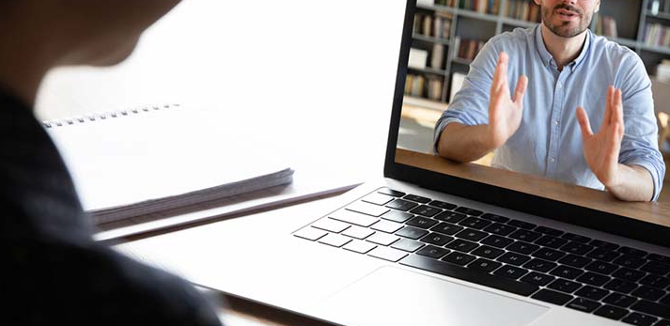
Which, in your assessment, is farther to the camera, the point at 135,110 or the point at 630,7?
the point at 135,110

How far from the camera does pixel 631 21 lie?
1.00m

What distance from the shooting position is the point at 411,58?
44.9 inches

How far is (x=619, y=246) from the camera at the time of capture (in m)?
1.01

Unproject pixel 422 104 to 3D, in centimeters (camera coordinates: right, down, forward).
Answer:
(7, -5, 113)

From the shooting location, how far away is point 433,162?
111cm

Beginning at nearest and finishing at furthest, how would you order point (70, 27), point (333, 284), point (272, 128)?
point (70, 27), point (333, 284), point (272, 128)

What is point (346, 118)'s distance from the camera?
4.35ft

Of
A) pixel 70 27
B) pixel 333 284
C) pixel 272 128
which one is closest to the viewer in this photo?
pixel 70 27

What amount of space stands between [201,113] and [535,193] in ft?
1.28

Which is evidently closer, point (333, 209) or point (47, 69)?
point (47, 69)

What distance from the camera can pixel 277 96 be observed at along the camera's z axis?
139 centimetres

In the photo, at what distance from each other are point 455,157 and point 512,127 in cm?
6

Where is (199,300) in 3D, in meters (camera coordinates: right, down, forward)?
(-0.05, 0.05, 0.52)

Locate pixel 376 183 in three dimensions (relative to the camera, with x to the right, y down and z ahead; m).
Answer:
(0.03, 0.02, 1.14)

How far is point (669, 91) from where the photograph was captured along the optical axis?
980mm

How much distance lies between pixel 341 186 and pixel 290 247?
132 millimetres

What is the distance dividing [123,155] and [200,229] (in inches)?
5.8

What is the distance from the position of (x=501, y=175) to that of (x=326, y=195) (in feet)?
0.54

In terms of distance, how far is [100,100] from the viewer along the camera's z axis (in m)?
1.39

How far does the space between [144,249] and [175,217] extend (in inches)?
2.2

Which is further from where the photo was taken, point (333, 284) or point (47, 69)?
point (333, 284)

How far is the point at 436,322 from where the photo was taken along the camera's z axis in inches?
36.3
